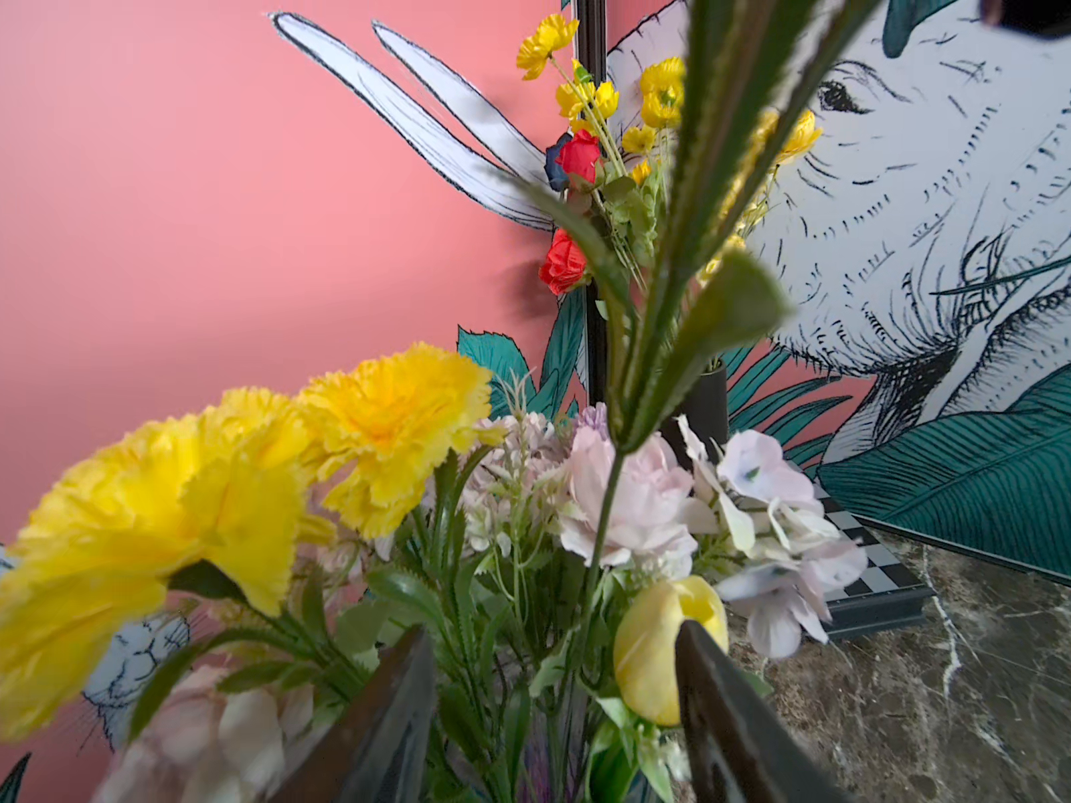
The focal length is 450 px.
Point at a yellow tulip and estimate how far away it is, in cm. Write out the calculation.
Pixel: (656, 654)
Endpoints: (627, 706), (707, 583)
Span in pixels = sqrt((707 - 627)**2 + (706 - 583)**2) = 147 px
True span ~ 4.3 cm
Depth = focal length * true span / span in pixels = 450 * 4.3 / 147 = 13.2 cm
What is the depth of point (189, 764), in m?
0.112
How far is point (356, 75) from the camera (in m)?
0.415
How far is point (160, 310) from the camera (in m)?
0.324
